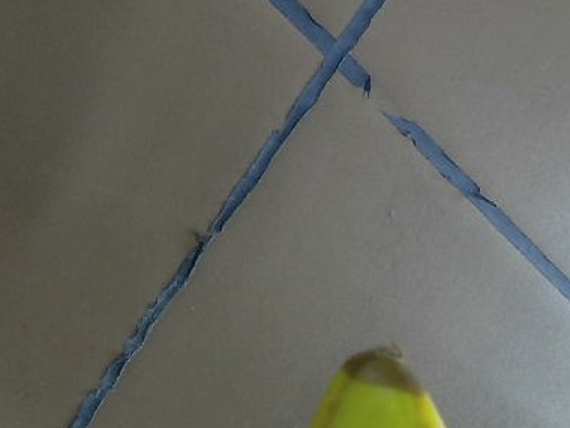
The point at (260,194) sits 0.33m from the camera.
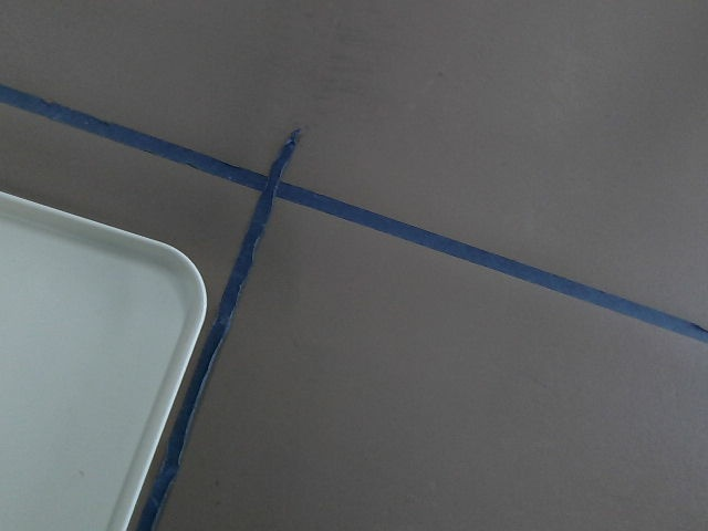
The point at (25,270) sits 0.27m from the camera.
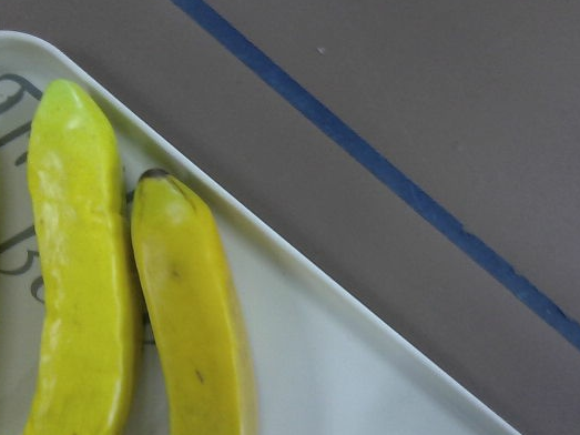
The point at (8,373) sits 0.22m from the camera.
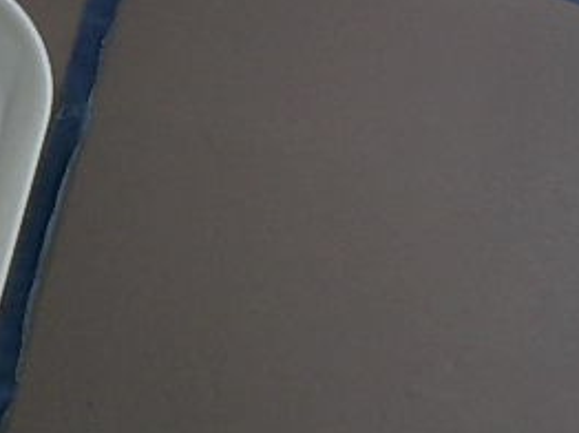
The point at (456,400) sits 0.35m from the camera.
